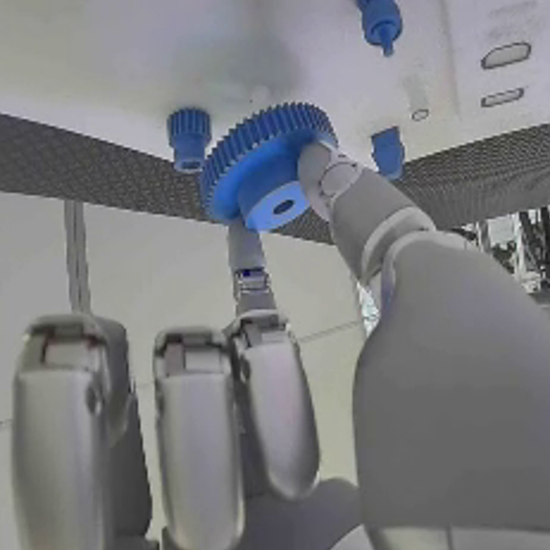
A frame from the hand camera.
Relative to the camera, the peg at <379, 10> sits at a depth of 9.3 centimetres.
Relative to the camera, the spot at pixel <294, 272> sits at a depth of 131.7 centimetres.
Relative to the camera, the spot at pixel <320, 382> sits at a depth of 129.8 centimetres.
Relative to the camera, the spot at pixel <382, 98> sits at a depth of 16.5 centimetres.
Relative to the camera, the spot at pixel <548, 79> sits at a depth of 12.5 centimetres.
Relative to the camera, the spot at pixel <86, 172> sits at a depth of 19.6 centimetres.
